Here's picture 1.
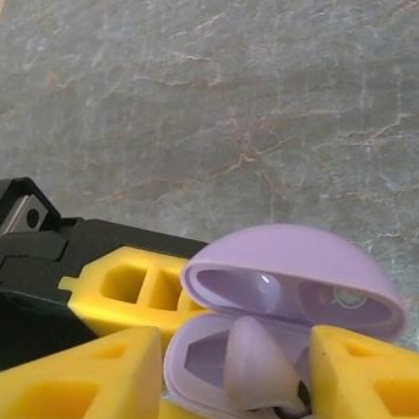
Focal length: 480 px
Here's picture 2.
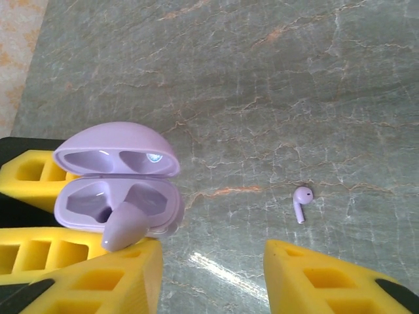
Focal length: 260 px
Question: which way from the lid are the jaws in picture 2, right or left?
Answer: Right.

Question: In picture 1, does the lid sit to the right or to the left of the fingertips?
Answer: Right.

